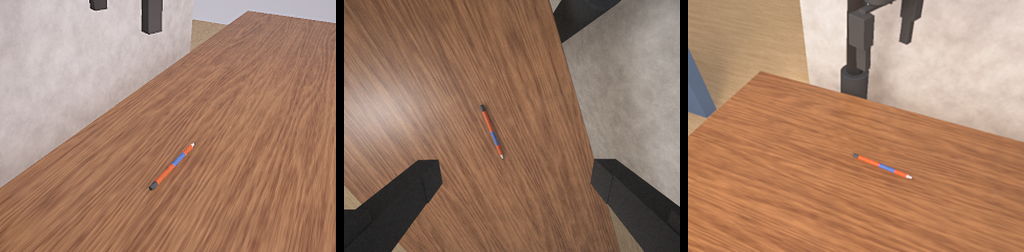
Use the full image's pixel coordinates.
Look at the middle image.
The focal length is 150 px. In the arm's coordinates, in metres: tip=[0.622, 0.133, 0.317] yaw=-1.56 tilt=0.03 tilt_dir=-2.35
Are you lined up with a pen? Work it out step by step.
Pen: pixel (491, 130)
Spot straight below the gripper: (512, 107)
Gap right in the image ≈ -0.050 m
Gap up in the image ≈ -0.051 m
Image right, in the arm's axes = (cos(yaw), sin(yaw)) = (cos(-1.56), sin(-1.56)) = (0.011, -1.000)
Image up, in the arm's axes = (-sin(yaw), cos(yaw)) = (1.000, 0.011)
Move = gap right × image right + gap up × image up = -0.050 × (0.011, -1.000) + (-0.051) × (1.000, 0.011) = (-0.052, 0.049) m
Goal = tip + move = (0.622, 0.133) + (-0.052, 0.049) = (0.570, 0.182) m
Distance to move = √((-0.052)² + 0.049²) = 0.071 m
Lined up (within 0.02 m)? 0.071 ≥ 0.02, so no
